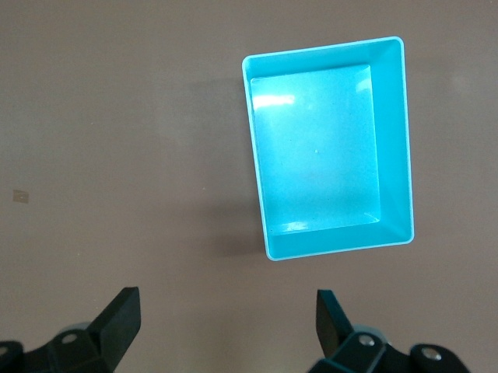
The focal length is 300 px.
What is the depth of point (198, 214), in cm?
57.4
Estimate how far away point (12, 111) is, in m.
0.55
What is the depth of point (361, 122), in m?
0.55
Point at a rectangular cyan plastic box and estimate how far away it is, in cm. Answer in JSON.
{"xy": [327, 105], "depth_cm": 54.4}
